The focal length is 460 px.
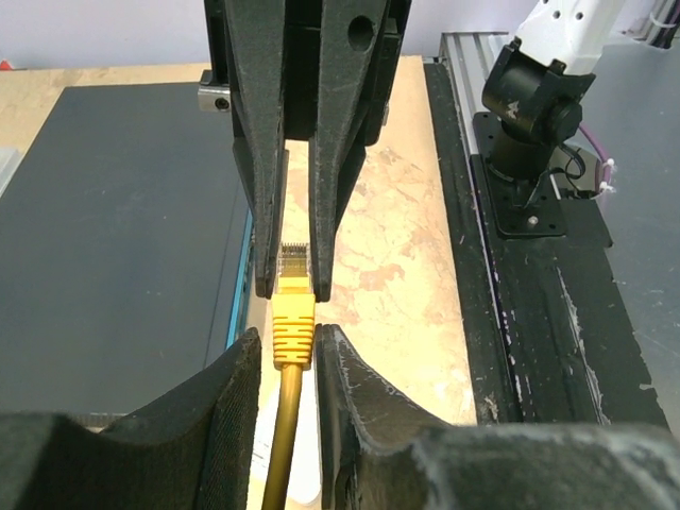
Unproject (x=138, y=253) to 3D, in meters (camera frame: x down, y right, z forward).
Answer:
(-0.002, -0.199, 0.440)

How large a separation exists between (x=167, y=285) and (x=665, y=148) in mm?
585

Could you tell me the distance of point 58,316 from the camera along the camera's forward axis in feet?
1.31

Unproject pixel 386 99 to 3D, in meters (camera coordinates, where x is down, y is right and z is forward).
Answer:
(-0.061, 0.018, 0.180)

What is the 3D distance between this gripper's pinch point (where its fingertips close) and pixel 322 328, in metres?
0.01

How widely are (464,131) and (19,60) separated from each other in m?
0.75

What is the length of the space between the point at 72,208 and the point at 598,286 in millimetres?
542

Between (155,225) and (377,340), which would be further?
(155,225)

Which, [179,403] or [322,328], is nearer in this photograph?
[179,403]

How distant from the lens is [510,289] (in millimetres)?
454

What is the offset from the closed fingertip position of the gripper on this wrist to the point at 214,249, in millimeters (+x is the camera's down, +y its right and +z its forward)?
(-31, -109, 294)

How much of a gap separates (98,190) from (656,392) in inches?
22.46

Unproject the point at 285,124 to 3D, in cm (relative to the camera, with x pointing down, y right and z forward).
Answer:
(-4.1, -1.7, 14.2)

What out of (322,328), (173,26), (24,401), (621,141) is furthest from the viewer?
(173,26)

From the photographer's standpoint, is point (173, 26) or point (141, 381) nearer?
point (141, 381)

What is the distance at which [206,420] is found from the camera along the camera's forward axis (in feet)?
0.24

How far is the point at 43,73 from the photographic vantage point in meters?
0.71

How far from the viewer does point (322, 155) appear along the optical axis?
0.14 m

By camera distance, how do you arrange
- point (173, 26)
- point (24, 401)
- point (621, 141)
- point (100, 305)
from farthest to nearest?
point (173, 26) > point (621, 141) > point (100, 305) > point (24, 401)

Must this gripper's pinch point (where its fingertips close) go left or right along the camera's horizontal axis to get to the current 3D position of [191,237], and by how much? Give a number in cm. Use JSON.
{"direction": "left", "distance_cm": 13.4}

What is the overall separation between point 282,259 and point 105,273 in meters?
0.35

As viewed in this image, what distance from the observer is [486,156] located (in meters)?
0.55

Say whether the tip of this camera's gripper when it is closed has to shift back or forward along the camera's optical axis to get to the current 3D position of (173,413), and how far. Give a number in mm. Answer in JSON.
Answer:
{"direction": "back", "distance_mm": 71}

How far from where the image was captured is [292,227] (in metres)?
0.50

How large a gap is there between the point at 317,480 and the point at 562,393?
218 millimetres

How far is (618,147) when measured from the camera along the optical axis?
561mm

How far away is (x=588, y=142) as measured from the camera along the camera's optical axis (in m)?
0.56
